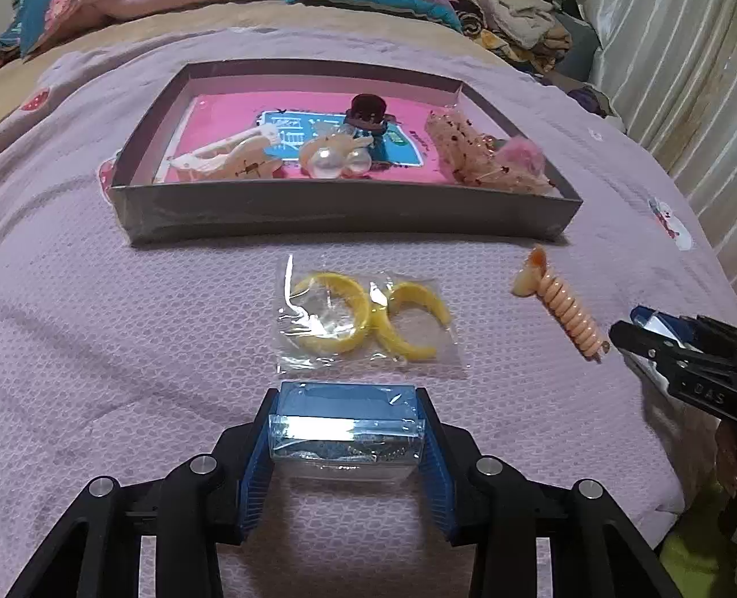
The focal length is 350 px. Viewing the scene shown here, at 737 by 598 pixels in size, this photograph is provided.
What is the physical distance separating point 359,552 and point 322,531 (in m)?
0.016

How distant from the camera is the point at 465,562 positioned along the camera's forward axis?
107mm

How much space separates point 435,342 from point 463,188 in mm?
88

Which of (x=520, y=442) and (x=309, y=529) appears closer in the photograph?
(x=309, y=529)

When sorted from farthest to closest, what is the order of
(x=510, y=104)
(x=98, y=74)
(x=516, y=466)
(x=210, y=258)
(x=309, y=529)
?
1. (x=510, y=104)
2. (x=98, y=74)
3. (x=210, y=258)
4. (x=516, y=466)
5. (x=309, y=529)

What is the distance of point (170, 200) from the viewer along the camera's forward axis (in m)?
0.150

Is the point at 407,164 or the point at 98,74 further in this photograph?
the point at 98,74

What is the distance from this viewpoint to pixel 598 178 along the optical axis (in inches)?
13.90

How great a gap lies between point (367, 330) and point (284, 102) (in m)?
0.257

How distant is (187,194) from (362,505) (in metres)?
0.158

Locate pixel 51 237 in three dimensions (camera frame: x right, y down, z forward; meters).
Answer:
(-0.197, -0.042, 0.151)

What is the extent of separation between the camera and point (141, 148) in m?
0.180

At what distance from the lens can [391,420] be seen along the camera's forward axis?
96 mm

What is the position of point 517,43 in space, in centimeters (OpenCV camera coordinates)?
(75.4, -126.4, 128.2)

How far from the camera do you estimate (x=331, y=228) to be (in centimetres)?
19.1

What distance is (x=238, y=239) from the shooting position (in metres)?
0.178

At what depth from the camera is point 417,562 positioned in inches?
4.13

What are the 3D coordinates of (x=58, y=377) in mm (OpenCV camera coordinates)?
(-136, 33, 107)

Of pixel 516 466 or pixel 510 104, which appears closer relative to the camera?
pixel 516 466

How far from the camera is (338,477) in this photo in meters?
0.103

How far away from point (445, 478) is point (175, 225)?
170 millimetres

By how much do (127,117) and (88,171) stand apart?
0.087m

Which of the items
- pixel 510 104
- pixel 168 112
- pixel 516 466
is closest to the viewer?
pixel 516 466
